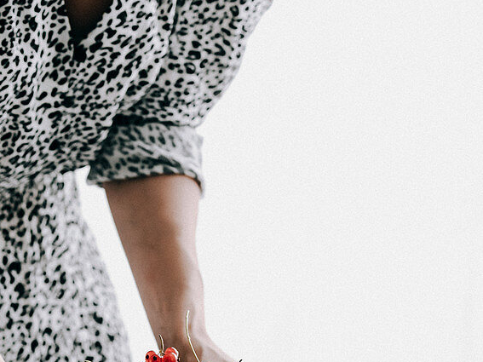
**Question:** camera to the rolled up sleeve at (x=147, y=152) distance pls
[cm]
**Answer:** approximately 160.4 centimeters

